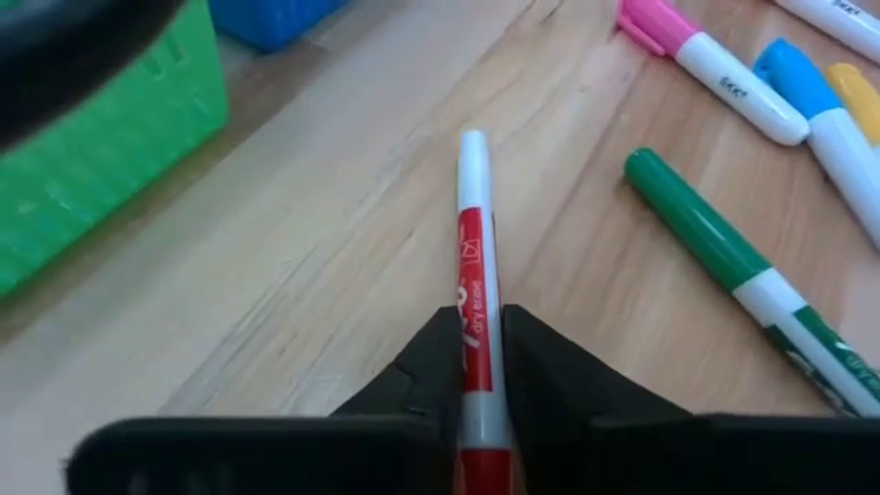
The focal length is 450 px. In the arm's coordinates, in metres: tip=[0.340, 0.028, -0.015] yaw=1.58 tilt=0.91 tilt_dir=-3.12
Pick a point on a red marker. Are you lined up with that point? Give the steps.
Red marker: pixel (473, 235)
Going straight down, the gripper lands at: (484, 329)
Offset right in the image ≈ -0.002 m
Offset up in the image ≈ 0.024 m
Image right, in the arm's axes = (cos(yaw), sin(yaw)) = (cos(1.58), sin(1.58)) = (-0.009, 1.000)
Image up, in the arm's axes = (-sin(yaw), cos(yaw)) = (-1.000, -0.009)
Move = offset right · image right + offset up · image up = -0.002 · (-0.009, 1.000) + 0.024 · (-1.000, -0.009) = (-0.024, -0.002) m
Goal = tip + move = (0.340, 0.028) + (-0.024, -0.002) = (0.316, 0.026) m
Length of the move = √((-0.024)² + (-0.002)²) = 0.024 m
Lined up (within 0.02 m)? 0.024 ≥ 0.02, so no
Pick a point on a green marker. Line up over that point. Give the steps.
Green marker: pixel (744, 275)
Going straight down, the gripper lands at: (484, 329)
Offset right in the image ≈ 0.065 m
Offset up in the image ≈ 0.011 m
Image right, in the arm's axes = (cos(yaw), sin(yaw)) = (cos(1.58), sin(1.58)) = (-0.009, 1.000)
Image up, in the arm's axes = (-sin(yaw), cos(yaw)) = (-1.000, -0.009)
Move = offset right · image right + offset up · image up = 0.065 · (-0.009, 1.000) + 0.011 · (-1.000, -0.009) = (-0.012, 0.065) m
Goal = tip + move = (0.340, 0.028) + (-0.012, 0.065) = (0.328, 0.093) m
Length of the move = √((-0.012)² + 0.065²) = 0.066 m
Already lined up (within 0.02 m)? 0.066 ≥ 0.02, so no
